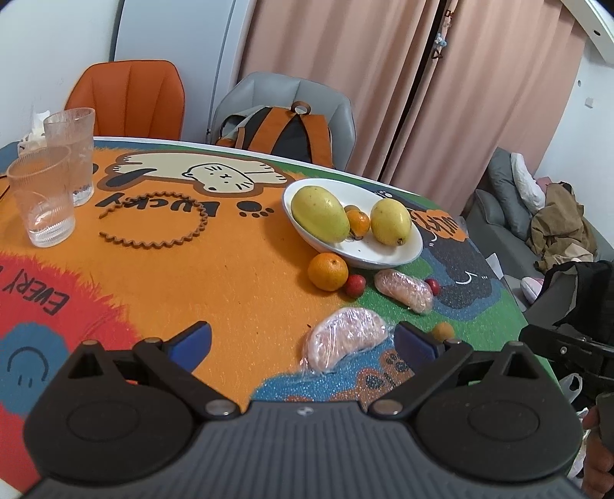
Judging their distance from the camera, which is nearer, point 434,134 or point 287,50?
point 287,50

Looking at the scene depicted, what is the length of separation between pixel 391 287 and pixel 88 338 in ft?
1.07

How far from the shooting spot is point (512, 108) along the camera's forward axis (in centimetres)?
147.7

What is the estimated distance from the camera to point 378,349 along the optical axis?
268 millimetres

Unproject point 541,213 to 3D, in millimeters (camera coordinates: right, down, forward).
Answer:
(1759, -313, 1547)

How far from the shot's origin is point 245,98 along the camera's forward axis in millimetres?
837

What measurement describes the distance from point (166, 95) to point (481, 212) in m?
2.13

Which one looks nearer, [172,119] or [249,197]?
[249,197]

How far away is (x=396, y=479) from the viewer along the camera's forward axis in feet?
0.12

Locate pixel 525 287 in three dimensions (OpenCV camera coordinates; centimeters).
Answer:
(96.4, 13.9, 95.9)

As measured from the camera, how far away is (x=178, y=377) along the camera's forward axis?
0.231ft

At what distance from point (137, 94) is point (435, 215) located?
1.08 metres

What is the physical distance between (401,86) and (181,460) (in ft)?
5.92

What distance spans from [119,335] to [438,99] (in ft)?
6.18

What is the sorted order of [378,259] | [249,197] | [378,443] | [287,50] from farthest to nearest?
1. [287,50]
2. [249,197]
3. [378,259]
4. [378,443]

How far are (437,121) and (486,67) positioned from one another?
1.870ft

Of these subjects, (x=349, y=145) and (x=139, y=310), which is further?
(x=349, y=145)

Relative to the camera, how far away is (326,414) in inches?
2.26

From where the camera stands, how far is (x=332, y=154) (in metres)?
0.88

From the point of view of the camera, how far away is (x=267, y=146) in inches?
30.59

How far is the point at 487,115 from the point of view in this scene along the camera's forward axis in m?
1.51

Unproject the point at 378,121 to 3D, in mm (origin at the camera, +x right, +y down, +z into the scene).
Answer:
(448, -800, 1530)

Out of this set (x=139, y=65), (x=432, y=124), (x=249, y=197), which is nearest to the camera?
(x=249, y=197)
